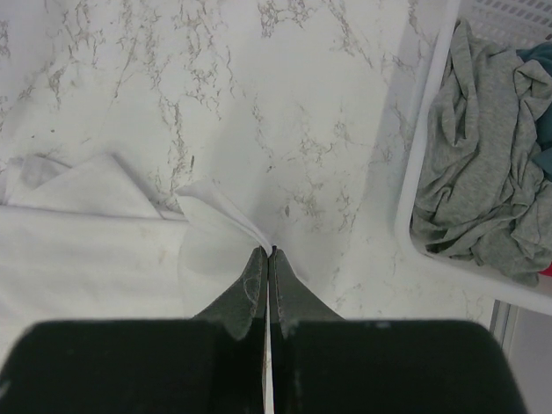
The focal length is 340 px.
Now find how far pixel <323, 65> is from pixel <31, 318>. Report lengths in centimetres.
45.3 cm.
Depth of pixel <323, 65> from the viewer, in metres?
0.438 m.
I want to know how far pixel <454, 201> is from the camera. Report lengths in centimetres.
35.8 cm.
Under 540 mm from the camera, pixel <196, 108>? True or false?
True.
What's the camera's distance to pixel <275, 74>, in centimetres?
43.1 cm.
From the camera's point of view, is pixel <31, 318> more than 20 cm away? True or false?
True.
